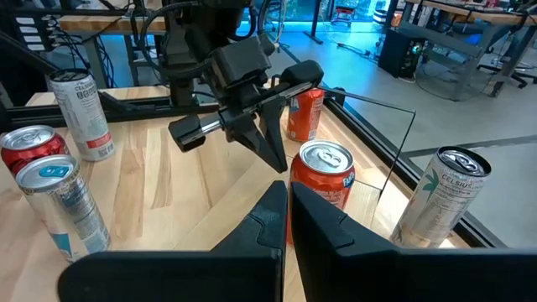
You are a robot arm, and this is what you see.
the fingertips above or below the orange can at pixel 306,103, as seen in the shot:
Below
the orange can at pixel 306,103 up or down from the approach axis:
Down
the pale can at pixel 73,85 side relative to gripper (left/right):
Left
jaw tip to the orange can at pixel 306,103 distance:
44 cm
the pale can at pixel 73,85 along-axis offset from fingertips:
32 cm
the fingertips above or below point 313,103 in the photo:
Below
